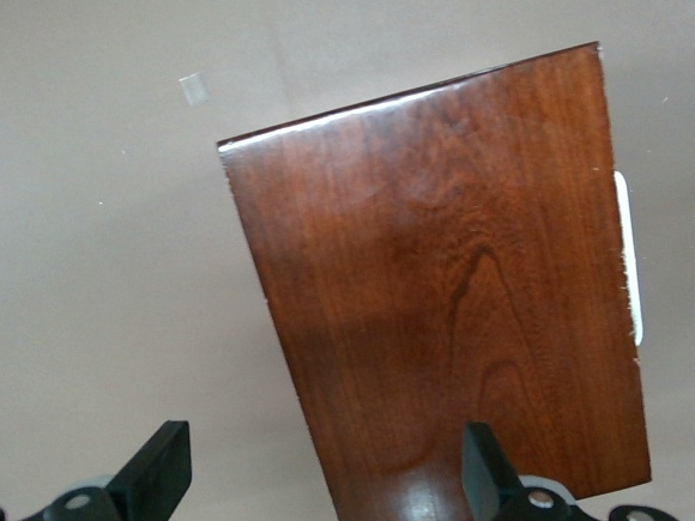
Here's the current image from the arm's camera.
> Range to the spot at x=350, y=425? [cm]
35.5
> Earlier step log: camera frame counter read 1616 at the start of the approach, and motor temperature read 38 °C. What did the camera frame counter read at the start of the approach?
1616
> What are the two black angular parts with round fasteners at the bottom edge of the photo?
They are the fingers of the gripper that the camera is mounted on.
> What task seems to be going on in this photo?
It seems to involve reaching for or handling the large reddish-brown object, though the exact goal isn't clear.
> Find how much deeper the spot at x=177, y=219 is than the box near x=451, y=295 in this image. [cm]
19.8
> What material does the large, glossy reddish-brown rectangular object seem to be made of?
It seems to be made of polished wood, or something with a wood-grain finish.
